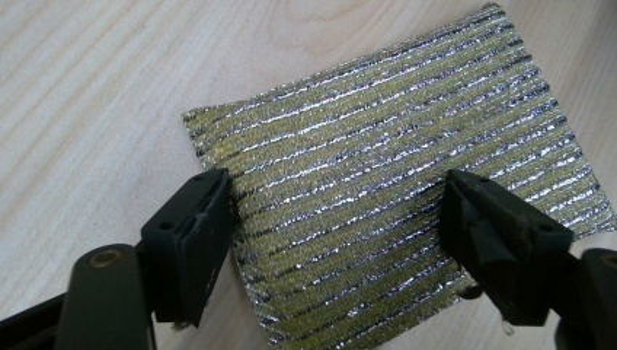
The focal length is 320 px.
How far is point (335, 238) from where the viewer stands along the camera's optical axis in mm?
98

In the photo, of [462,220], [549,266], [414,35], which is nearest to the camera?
[549,266]

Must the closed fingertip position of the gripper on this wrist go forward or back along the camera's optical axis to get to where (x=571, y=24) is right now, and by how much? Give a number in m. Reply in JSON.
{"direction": "forward", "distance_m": 0.024}

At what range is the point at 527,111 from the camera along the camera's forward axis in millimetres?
123

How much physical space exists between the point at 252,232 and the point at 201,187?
0.95 inches

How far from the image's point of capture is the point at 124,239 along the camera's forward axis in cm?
10.1

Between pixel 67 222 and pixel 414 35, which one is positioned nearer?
pixel 67 222

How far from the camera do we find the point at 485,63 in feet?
0.408

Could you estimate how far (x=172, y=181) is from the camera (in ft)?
0.345

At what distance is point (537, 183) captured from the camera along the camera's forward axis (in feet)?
0.350

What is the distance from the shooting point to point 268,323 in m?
0.100

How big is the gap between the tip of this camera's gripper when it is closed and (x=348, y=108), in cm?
3.2

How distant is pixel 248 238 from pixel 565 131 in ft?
0.420

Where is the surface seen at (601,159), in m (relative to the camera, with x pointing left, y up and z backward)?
(-0.119, 0.006, -0.128)

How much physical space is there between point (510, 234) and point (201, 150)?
0.092m

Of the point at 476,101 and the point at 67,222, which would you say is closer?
the point at 67,222

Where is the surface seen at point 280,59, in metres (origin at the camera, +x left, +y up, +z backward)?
(0.011, 0.043, -0.117)

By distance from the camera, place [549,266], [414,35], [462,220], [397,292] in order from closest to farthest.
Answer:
[549,266]
[462,220]
[397,292]
[414,35]

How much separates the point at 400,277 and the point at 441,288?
0.015 meters

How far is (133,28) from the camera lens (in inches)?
4.39

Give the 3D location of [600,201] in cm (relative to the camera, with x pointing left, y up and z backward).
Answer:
(-11.1, -1.0, -12.0)

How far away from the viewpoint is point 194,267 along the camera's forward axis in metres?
0.067

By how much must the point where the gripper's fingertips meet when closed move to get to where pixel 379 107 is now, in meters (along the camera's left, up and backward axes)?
(-0.016, 0.032, -0.003)

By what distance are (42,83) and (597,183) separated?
0.670 feet

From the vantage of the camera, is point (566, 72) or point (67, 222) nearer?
point (67, 222)

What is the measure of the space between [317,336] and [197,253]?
5.4 cm

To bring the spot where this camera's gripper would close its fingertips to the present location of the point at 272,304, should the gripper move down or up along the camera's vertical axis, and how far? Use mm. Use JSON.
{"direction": "down", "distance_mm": 34}
